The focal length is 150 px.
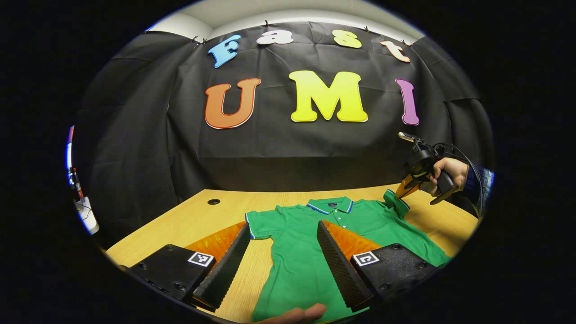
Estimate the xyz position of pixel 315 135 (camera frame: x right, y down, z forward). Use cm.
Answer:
(11.5, -13.4, 55.7)

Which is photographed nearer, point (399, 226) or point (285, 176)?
point (399, 226)

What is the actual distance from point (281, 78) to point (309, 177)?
527mm

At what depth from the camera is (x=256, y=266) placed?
19.0cm

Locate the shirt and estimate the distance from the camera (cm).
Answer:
(310, 252), 23.2 cm

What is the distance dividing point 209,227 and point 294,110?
1.850 feet

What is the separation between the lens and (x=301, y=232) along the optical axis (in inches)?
12.26

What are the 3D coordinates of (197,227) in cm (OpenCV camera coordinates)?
(-24.3, 19.6, 30.1)

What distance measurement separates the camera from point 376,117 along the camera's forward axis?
1.702ft

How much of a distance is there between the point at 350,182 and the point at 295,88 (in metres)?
0.531

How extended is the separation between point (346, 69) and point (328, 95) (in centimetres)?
22.3

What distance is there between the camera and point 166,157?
54.7 cm

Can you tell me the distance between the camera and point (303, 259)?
0.691 feet

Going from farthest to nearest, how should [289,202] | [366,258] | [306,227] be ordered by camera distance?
[289,202]
[306,227]
[366,258]

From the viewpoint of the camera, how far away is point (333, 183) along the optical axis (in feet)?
1.991

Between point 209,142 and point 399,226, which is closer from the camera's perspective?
point 399,226

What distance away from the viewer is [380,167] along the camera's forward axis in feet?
1.875

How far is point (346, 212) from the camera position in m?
0.398
